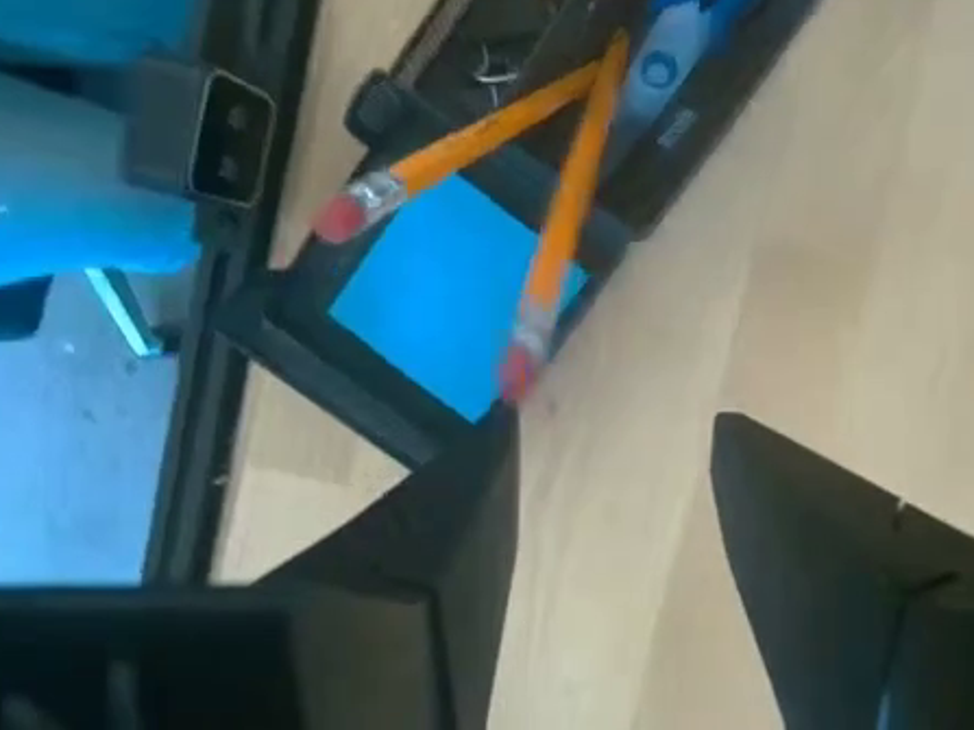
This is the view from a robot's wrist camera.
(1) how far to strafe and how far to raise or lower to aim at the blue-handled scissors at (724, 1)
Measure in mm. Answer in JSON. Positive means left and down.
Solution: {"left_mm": -32, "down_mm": -74}
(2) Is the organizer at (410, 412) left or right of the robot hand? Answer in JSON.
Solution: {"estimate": "left"}
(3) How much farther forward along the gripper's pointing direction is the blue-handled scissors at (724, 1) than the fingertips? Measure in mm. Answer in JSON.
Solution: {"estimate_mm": 109}
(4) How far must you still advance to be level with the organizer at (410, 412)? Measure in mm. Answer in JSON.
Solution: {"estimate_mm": 154}
